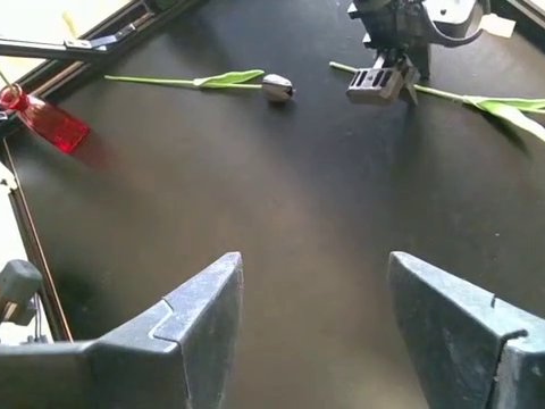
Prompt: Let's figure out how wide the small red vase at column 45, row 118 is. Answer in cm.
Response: 4.5 centimeters

